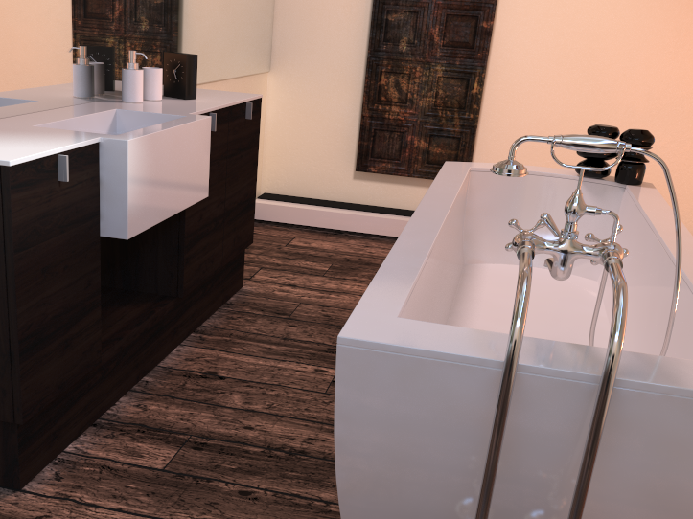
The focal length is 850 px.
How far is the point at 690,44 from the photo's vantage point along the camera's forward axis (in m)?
4.43

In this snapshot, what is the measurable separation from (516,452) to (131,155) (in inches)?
49.2

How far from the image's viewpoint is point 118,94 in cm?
305

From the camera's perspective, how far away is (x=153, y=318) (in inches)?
110

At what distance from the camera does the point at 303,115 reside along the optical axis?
4928mm

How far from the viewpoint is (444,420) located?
1.55 metres

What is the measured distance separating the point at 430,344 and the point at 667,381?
40cm

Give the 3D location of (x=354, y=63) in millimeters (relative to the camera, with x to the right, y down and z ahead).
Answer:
(41, -1094, 4791)

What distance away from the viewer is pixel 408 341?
151 cm

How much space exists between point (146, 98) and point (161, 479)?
4.72 ft

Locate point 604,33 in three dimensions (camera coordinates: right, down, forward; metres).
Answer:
(1.33, -1.17, 4.50)

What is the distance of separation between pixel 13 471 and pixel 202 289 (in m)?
1.26

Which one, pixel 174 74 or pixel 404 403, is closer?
pixel 404 403

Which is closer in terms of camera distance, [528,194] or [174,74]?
[174,74]

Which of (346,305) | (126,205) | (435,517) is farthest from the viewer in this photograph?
(346,305)

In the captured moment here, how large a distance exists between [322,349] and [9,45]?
1.50 meters

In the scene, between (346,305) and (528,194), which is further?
(346,305)

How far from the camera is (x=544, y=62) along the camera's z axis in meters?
4.59

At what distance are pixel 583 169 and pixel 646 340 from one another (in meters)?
0.91

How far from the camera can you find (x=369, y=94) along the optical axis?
15.6 ft

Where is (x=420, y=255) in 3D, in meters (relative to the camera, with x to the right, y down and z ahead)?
(0.18, -0.01, 2.06)

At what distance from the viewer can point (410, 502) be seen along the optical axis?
67.2 inches

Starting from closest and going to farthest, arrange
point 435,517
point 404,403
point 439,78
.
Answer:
point 404,403
point 435,517
point 439,78
